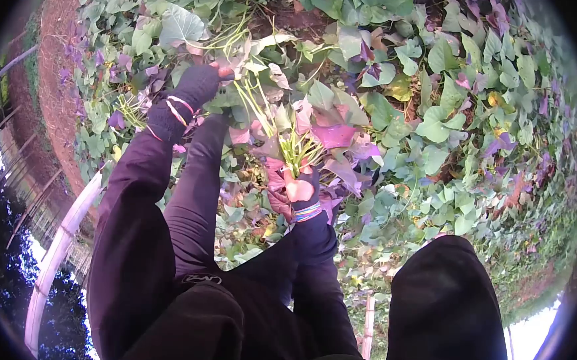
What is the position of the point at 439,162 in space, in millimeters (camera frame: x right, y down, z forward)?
(555, -64, 601)

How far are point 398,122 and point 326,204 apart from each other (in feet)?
1.25

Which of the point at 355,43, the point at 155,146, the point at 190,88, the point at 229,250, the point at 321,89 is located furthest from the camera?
the point at 229,250

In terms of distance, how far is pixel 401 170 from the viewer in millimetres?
666

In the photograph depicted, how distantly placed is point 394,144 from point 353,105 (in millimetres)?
297

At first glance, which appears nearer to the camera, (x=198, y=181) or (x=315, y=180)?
(x=315, y=180)

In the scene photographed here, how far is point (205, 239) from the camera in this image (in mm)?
446

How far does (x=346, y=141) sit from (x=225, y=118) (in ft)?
1.63

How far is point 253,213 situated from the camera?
108.3cm

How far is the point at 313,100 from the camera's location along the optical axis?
14.51 inches

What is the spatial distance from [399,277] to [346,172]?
0.32 m

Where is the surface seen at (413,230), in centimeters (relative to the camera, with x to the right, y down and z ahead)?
(81.9, 33.4, 112.6)

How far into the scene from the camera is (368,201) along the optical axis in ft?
2.24

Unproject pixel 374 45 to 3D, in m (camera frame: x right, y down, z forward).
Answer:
(0.265, -0.407, 0.481)

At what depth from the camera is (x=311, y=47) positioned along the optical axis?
50.8 cm

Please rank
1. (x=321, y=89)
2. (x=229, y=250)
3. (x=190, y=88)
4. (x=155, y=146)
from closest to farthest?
(x=155, y=146), (x=190, y=88), (x=321, y=89), (x=229, y=250)

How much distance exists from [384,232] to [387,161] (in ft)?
1.62

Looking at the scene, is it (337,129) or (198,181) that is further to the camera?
(198,181)

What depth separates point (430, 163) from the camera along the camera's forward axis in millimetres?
606

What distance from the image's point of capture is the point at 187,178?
460 millimetres

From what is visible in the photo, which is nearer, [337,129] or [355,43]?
[337,129]

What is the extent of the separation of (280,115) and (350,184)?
8.79 inches

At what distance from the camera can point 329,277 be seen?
36.4 centimetres
